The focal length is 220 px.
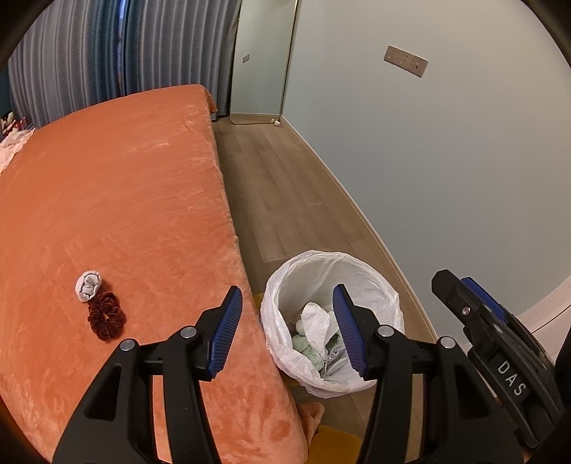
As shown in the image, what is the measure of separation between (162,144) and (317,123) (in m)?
1.157

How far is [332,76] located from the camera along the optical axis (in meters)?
1.139

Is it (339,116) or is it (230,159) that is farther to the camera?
(230,159)

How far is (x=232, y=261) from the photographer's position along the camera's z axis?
15.94 inches

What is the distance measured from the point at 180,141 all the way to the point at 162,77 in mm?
1333

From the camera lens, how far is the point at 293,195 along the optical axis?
1.292m

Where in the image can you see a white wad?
(88, 285)

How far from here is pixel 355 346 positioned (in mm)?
81

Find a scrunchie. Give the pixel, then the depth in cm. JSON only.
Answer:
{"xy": [106, 315], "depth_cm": 25.6}

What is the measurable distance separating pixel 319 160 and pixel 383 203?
63.2 centimetres

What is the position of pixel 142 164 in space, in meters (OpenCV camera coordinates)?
(-0.418, -0.198, 0.519)

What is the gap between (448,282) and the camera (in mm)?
115

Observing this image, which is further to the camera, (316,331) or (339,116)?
(339,116)

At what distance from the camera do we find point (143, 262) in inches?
13.71

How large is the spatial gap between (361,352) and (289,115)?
2028 millimetres

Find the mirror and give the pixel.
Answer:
[260,60]

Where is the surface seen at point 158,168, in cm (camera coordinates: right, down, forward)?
(-35.4, -17.5, 51.5)

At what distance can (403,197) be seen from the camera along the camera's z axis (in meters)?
0.921

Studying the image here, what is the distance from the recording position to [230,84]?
5.100ft

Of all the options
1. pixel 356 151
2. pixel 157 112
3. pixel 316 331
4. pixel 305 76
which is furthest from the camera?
pixel 305 76
